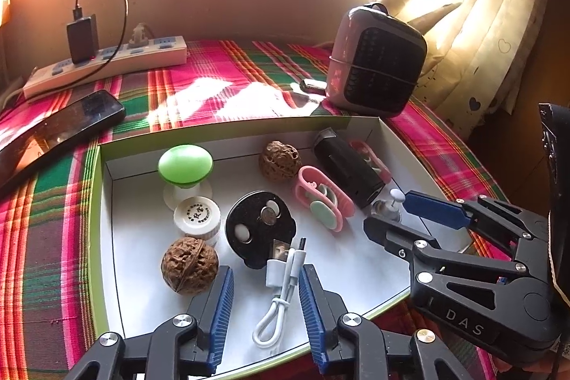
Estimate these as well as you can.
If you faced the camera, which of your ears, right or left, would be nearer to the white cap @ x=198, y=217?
right

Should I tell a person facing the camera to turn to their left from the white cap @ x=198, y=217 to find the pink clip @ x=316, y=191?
yes

